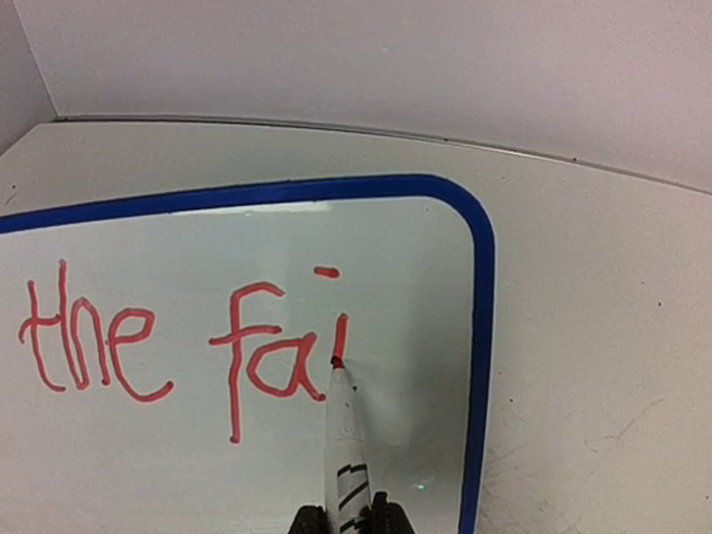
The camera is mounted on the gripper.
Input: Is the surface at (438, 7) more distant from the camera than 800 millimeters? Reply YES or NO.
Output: NO
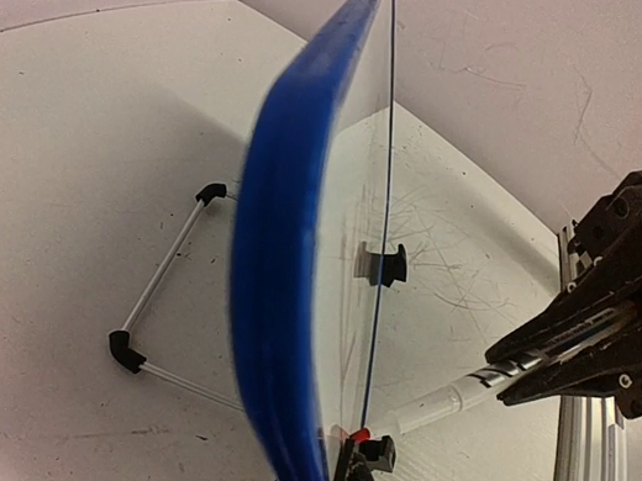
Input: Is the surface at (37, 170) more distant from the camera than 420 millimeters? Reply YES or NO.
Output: NO
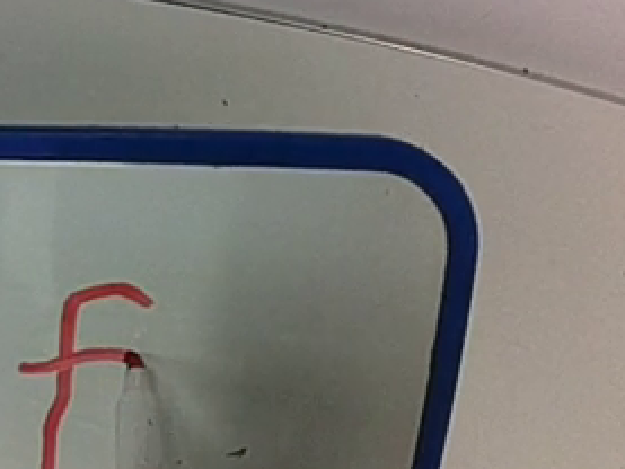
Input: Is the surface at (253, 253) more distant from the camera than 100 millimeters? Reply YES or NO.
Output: YES
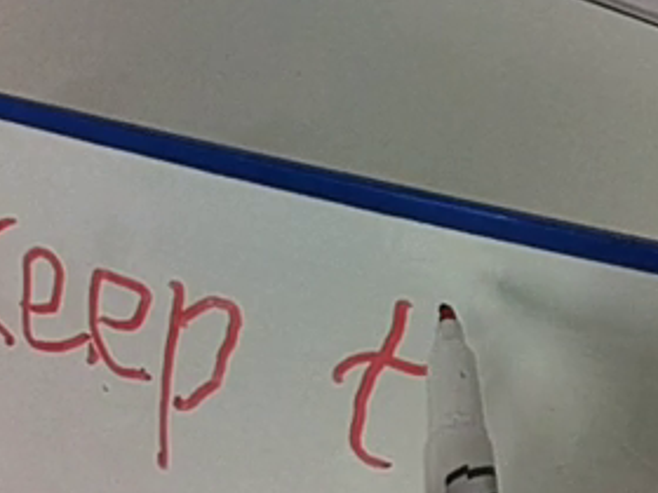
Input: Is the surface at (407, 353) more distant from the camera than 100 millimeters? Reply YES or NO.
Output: YES
